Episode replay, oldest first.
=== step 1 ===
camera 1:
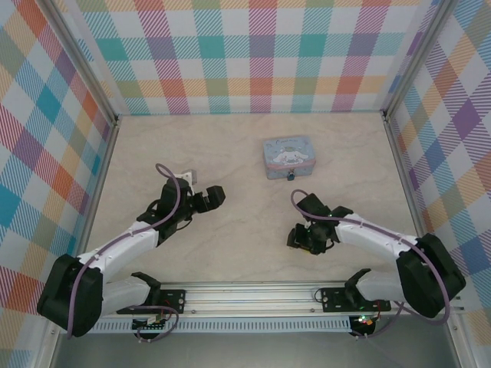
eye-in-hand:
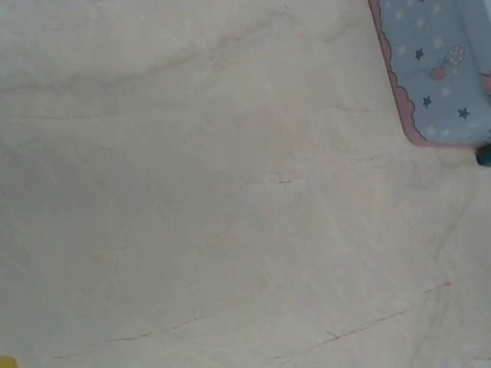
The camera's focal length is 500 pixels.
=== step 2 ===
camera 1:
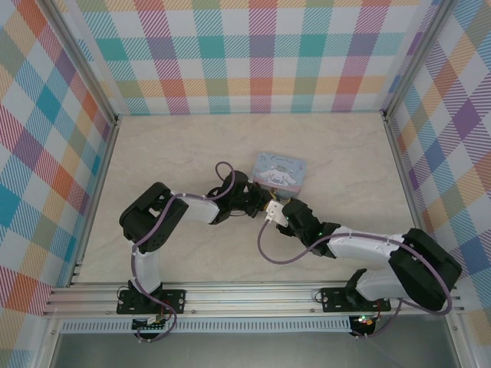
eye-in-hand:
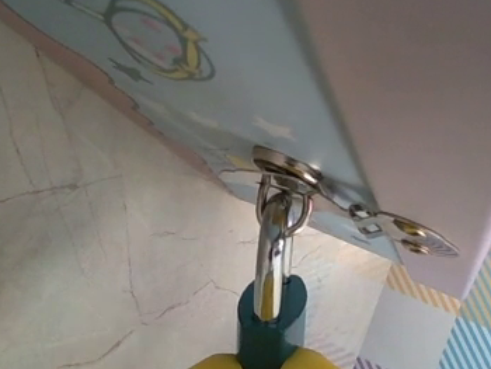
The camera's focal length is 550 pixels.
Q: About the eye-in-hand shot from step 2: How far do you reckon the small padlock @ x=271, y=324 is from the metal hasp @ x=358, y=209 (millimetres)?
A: Estimated: 30mm.
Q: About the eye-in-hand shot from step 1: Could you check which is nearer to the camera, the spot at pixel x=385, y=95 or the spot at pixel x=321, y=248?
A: The spot at pixel x=321, y=248 is closest.
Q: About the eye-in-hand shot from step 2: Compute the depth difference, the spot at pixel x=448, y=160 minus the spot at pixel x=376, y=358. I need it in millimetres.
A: Approximately -561mm.
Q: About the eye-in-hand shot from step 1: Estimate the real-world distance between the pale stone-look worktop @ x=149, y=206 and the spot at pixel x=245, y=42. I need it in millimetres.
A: It's about 109mm.
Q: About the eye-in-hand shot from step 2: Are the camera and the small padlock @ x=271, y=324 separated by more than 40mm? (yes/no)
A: yes
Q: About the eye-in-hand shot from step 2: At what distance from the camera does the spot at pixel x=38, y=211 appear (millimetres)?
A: Around 103mm.
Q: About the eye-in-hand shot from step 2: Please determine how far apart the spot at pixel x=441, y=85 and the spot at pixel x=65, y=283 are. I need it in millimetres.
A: Estimated: 93mm.
